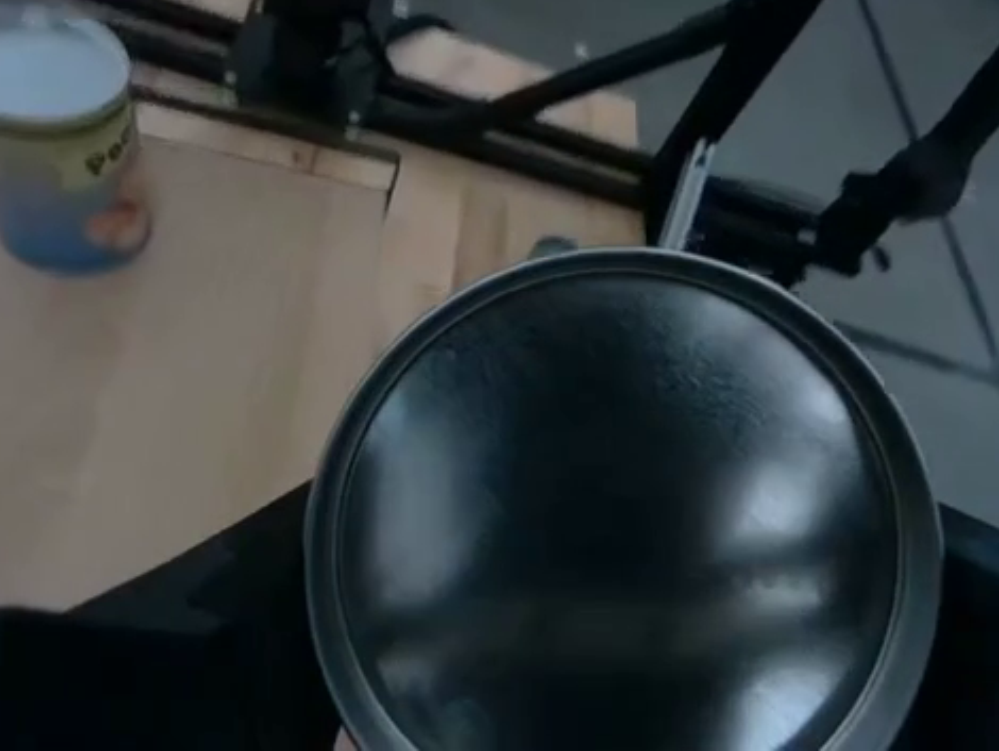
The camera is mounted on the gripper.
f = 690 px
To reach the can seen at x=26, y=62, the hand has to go left.
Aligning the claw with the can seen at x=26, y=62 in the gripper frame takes 22 cm to the left and 8 cm up.
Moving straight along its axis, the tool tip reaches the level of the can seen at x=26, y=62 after 20 cm.
